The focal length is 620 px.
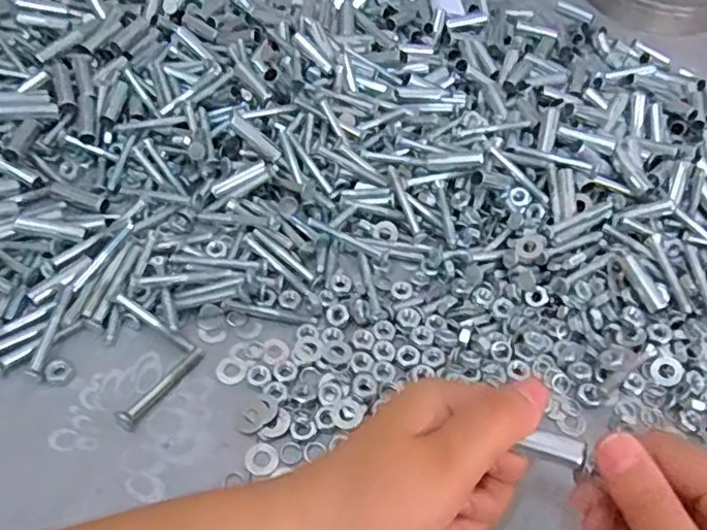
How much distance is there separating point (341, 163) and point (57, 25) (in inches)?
10.86

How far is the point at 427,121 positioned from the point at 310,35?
0.12 m

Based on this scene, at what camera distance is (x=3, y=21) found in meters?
0.49

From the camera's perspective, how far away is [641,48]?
0.58m

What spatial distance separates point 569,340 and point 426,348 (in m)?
0.09

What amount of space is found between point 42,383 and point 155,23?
31.9cm

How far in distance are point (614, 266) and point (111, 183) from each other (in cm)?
33.1

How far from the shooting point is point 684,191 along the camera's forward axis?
1.391ft

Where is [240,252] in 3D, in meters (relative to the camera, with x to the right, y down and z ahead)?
(-0.071, -0.008, 0.389)

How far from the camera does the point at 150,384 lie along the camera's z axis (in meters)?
0.33

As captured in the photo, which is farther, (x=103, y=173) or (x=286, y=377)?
(x=103, y=173)

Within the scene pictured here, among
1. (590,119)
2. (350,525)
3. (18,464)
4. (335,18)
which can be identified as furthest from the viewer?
(335,18)

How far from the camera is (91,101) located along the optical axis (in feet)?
1.45

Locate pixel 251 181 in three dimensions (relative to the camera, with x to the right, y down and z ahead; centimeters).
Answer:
(-6.7, -5.5, 40.9)

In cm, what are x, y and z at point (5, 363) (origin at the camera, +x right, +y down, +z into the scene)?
(-18.2, 5.2, 32.5)

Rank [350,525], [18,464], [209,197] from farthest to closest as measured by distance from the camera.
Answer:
[209,197] > [18,464] > [350,525]

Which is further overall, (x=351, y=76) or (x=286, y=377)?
(x=351, y=76)

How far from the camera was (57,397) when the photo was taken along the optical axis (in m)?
0.32

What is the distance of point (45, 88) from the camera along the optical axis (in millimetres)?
441

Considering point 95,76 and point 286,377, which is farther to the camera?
point 95,76

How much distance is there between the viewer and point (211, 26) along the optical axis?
536 mm

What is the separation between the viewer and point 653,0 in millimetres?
632

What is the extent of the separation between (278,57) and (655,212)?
0.967ft
